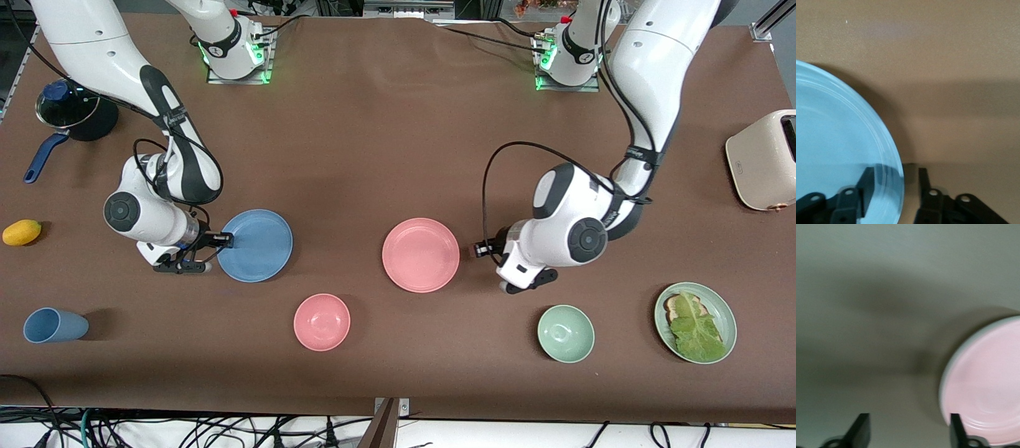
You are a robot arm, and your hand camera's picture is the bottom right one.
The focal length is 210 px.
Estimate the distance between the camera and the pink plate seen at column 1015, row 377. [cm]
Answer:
I'd estimate 27.9 cm.
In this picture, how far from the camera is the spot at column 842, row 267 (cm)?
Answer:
Depth: 21.6 cm.
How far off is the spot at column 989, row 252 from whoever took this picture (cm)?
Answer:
About 22.4 cm from the camera.
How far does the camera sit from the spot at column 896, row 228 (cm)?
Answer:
Looks like 20.7 cm.
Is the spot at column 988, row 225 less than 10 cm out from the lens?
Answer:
Nope
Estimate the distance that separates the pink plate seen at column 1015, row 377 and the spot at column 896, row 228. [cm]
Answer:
Roughly 24.0 cm.
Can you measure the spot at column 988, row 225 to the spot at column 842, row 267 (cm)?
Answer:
Roughly 15.5 cm.
